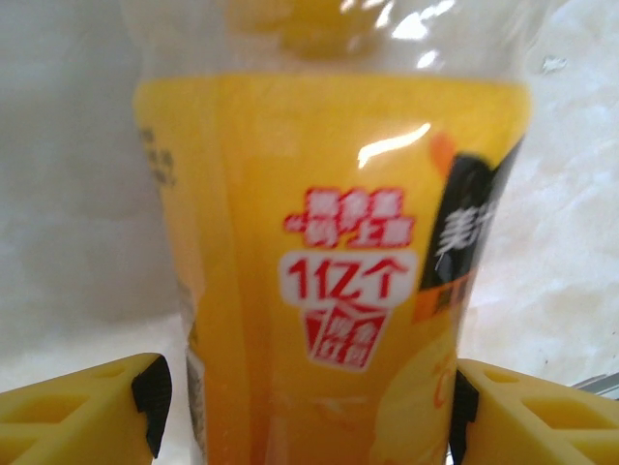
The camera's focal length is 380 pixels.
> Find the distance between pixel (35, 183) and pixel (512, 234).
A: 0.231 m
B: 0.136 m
B: 0.136 m
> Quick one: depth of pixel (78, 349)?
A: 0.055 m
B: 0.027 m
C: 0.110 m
C: 0.110 m
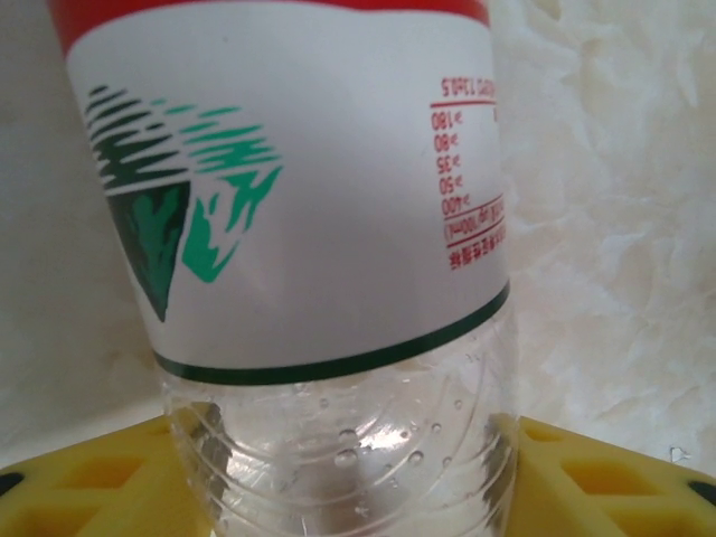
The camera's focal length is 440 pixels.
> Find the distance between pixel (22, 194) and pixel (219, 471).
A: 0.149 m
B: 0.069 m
B: 0.069 m
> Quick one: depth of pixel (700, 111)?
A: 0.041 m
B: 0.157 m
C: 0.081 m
B: 0.157 m
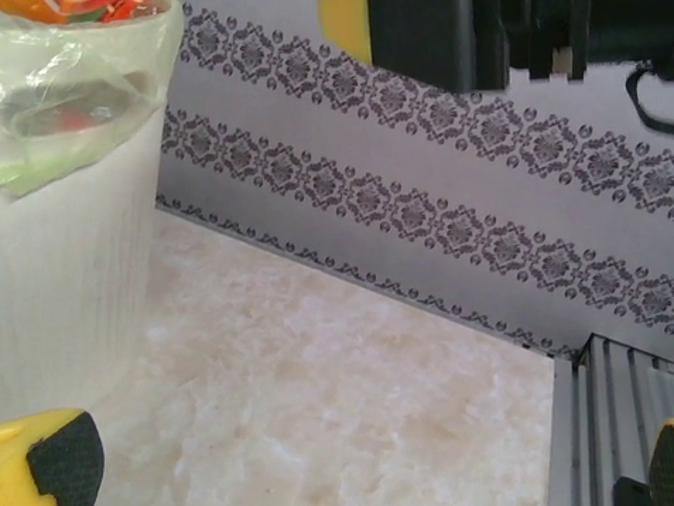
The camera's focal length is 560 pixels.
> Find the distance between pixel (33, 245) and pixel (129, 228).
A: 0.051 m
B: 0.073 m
B: 0.073 m
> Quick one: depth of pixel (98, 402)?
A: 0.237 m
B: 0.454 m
B: 0.454 m
